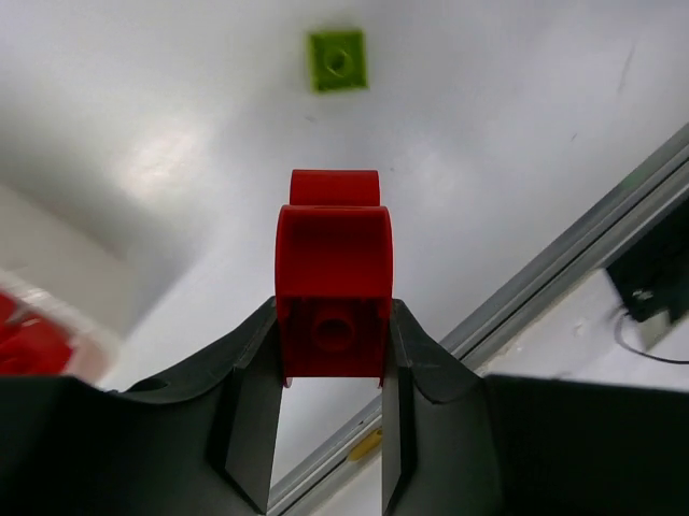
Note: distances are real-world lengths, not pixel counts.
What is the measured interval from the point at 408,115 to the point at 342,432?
25.2 cm

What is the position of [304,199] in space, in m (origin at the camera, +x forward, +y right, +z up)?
(0.146, -0.014, 0.022)

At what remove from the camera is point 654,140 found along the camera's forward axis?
0.323 meters

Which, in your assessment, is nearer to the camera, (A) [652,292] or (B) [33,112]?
(B) [33,112]

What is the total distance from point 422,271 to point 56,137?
0.799 feet

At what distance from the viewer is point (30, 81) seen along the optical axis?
0.716ft

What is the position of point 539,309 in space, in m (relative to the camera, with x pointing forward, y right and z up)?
(0.349, 0.162, -0.039)

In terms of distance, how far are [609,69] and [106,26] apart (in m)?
0.320

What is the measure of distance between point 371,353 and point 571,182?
263 mm

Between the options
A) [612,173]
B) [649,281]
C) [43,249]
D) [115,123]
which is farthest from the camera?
[649,281]

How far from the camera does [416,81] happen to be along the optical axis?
0.265 metres

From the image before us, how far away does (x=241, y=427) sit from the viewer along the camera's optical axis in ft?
0.284

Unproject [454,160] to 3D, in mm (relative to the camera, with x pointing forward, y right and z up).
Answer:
(290, 76, 70)

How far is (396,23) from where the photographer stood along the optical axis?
25.1 cm

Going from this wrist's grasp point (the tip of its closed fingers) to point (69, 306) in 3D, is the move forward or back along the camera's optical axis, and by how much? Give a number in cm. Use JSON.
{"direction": "forward", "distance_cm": 3.3}

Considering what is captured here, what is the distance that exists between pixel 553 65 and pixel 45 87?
0.308m

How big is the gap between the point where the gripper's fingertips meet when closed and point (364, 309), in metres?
0.026

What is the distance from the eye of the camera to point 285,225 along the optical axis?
123 millimetres

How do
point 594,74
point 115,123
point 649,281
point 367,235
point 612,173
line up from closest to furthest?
point 367,235, point 115,123, point 594,74, point 612,173, point 649,281

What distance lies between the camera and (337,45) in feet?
0.750

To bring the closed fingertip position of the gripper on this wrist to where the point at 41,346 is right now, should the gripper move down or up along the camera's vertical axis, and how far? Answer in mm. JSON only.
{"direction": "down", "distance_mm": 30}

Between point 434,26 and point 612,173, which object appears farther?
point 612,173

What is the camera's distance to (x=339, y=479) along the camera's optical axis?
1.192 ft

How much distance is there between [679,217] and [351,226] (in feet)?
1.143

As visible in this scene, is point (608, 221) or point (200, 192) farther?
point (608, 221)

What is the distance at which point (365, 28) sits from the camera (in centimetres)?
24.8

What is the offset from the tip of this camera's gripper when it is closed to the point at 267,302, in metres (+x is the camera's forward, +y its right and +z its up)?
(-0.010, -0.019, 0.003)
